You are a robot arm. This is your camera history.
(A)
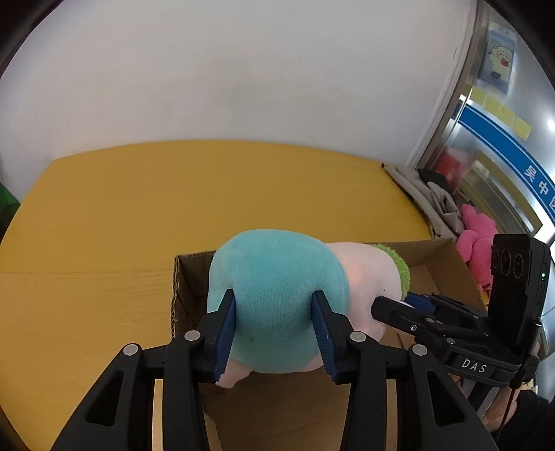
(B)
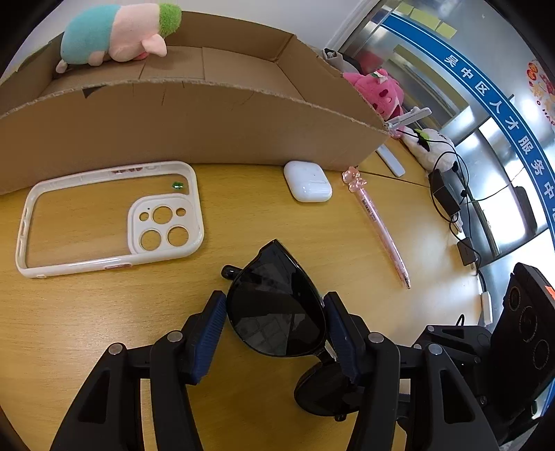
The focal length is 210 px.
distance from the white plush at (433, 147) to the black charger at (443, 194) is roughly 137 millimeters
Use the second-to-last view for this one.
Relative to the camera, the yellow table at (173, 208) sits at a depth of 328 millimeters.
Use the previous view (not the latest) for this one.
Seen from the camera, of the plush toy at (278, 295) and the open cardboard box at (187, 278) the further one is the open cardboard box.
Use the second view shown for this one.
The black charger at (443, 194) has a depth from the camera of 429 millimeters.
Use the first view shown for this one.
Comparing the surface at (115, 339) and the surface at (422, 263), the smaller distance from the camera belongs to the surface at (115, 339).
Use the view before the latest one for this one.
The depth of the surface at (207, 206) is 350 millimeters.
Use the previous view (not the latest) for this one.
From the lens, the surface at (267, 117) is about 521 millimeters away.
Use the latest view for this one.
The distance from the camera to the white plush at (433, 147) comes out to 434 millimeters.
